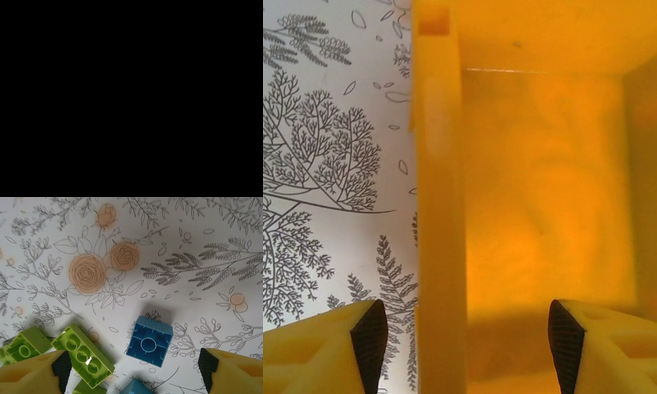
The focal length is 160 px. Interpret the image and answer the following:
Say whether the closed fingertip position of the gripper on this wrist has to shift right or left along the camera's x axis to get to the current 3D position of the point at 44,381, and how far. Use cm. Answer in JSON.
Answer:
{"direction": "left", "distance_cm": 3.9}

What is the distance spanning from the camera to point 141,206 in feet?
0.446

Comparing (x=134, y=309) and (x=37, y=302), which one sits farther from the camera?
(x=37, y=302)

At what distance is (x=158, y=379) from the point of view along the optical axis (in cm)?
16.1

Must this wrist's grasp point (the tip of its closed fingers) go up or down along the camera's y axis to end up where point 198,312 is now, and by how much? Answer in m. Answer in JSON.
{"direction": "up", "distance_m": 0.021}

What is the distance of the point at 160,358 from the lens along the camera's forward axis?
0.134 meters

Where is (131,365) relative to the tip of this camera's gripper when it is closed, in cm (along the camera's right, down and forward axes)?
(-0.2, 3.7, 7.1)

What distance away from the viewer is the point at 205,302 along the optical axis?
5.49 inches

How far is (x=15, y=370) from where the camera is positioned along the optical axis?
0.070 m

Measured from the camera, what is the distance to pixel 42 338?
0.171m

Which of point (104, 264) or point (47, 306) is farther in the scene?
point (47, 306)

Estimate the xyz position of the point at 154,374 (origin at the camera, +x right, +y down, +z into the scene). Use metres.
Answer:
(0.022, 0.081, 0.161)

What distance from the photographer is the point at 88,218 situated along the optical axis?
0.147 m

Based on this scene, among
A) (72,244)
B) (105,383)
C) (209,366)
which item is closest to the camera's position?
(209,366)

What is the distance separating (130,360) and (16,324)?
0.139m

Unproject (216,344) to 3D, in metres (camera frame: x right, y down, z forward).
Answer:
(0.076, 0.044, 0.143)

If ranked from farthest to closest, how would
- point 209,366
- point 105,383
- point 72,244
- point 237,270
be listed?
point 105,383
point 72,244
point 237,270
point 209,366

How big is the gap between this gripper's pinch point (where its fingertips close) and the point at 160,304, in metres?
0.066

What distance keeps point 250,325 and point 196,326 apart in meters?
0.044

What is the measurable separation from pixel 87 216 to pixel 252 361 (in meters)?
0.159

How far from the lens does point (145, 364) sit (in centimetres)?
16.1

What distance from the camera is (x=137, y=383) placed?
16.3cm

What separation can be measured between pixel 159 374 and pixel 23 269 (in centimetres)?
18.0

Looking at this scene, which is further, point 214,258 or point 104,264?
point 104,264

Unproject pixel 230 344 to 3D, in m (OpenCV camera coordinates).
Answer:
(0.087, 0.044, 0.141)

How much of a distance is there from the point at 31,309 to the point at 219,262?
195 mm
